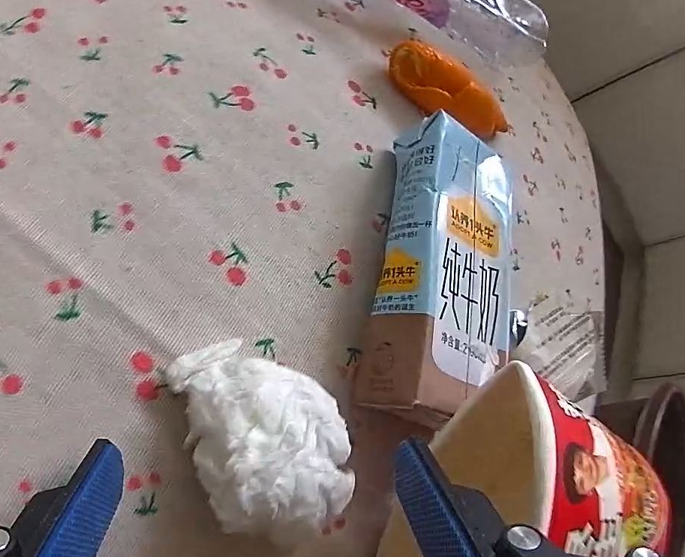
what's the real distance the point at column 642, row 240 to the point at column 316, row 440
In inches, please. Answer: ~44.9 in
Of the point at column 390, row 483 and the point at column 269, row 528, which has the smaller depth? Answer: the point at column 269, row 528
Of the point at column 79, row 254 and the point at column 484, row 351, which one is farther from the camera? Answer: the point at column 484, row 351
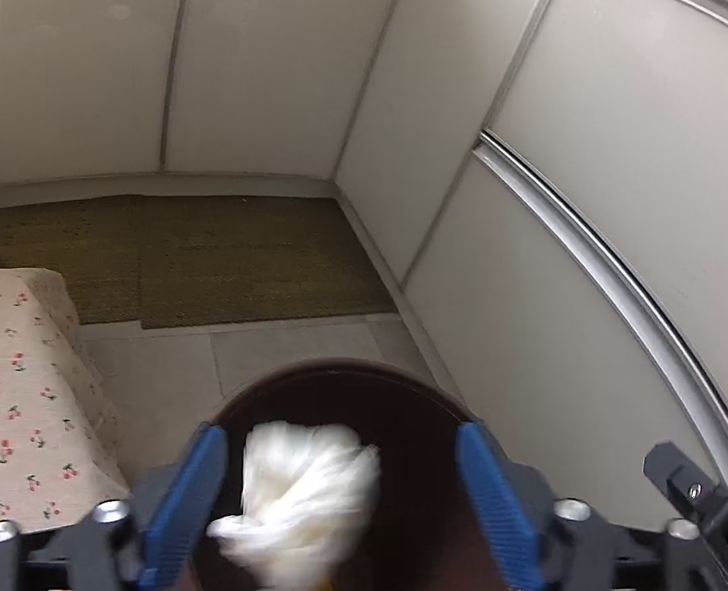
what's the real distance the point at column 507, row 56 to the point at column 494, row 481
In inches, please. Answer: ~21.8 in
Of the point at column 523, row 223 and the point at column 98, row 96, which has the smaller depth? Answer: the point at column 523, row 223
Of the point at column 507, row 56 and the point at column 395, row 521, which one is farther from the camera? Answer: the point at column 507, row 56
